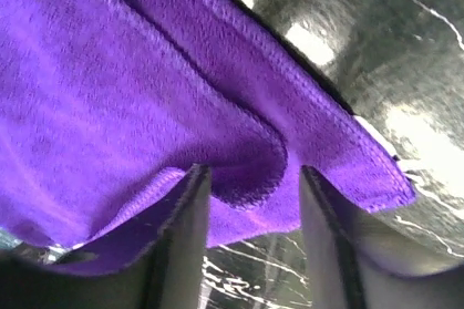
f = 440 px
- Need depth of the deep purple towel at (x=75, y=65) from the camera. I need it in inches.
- About 5.7 in.
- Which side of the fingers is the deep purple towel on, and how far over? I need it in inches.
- 2.3 in to the left.
